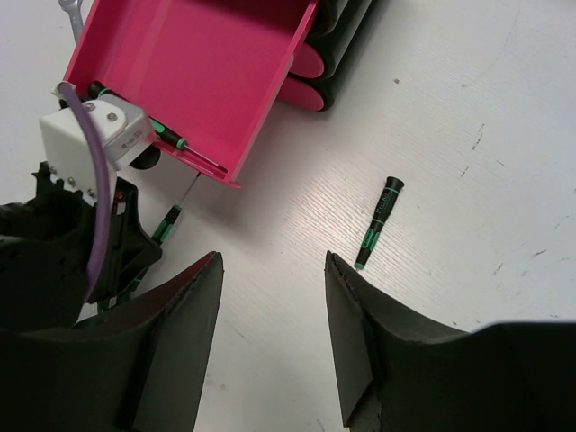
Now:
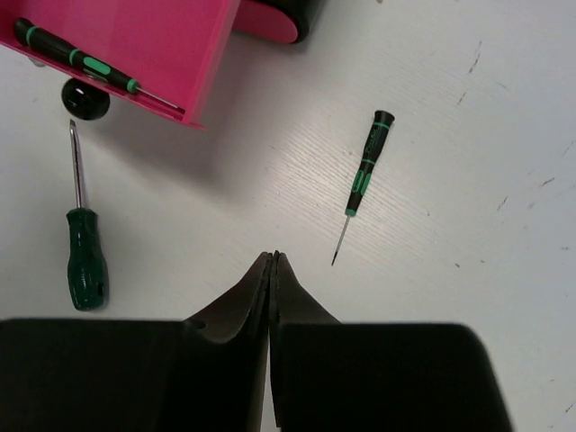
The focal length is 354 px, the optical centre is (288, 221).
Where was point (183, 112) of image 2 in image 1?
[224, 170]
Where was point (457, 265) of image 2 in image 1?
[454, 322]
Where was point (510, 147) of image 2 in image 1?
[507, 218]
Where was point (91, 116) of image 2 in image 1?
[141, 166]
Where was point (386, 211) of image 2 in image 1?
[392, 268]
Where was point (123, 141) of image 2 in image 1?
[158, 182]
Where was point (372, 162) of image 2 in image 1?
[381, 222]
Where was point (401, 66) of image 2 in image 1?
[413, 138]
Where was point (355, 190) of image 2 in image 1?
[364, 246]
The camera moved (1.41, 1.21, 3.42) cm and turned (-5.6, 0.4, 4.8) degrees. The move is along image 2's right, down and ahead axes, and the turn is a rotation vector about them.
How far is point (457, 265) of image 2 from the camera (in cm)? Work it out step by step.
Match in image 1: (454, 322)
Lens distortion: small
With the camera's turn undone = (454, 322) rotated by (5.6, -0.4, -4.8) degrees = (454, 272)
Parallax in y = 272 − 265 = 7 px, too small to triangulate
Depth ≈ 31.2 cm
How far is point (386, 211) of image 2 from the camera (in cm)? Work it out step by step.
Match in image 1: (392, 268)
Lens distortion: small
With the camera's turn undone = (392, 268) rotated by (5.6, -0.4, -4.8) degrees = (391, 224)
Parallax in y = 224 − 211 = 13 px
Pixels from centre = 224 − 221 = 3 px
Depth = (focal length × move down − pixels from centre × move ahead) ÷ parallax = (354 × 1.21 − 3 × 3.42) ÷ 13 = (428.34 − 10.26) ÷ 13 = 418.08 ÷ 13 = 32.2 cm
